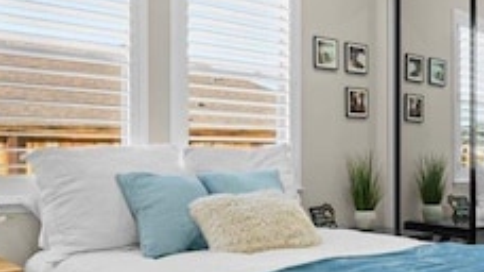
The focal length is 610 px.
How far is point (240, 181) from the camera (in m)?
3.002
